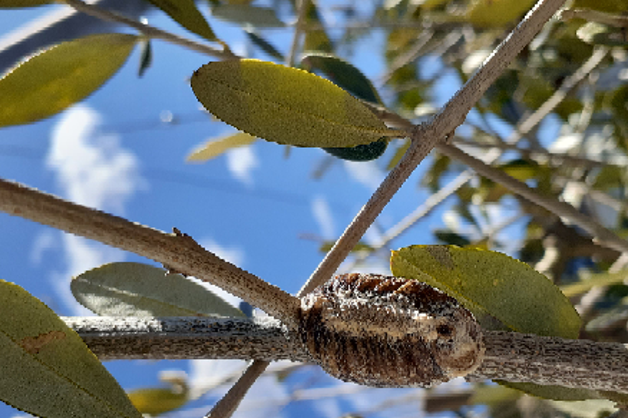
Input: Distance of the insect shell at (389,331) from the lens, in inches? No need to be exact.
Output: 8 in
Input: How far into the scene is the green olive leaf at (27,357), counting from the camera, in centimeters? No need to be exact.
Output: 20 cm
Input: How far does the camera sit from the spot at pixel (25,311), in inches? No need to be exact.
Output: 8 in
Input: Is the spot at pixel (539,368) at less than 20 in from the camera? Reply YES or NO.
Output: YES
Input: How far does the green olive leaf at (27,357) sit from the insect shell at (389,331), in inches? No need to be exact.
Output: 2 in
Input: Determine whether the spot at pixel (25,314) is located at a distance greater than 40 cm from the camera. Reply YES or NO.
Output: NO
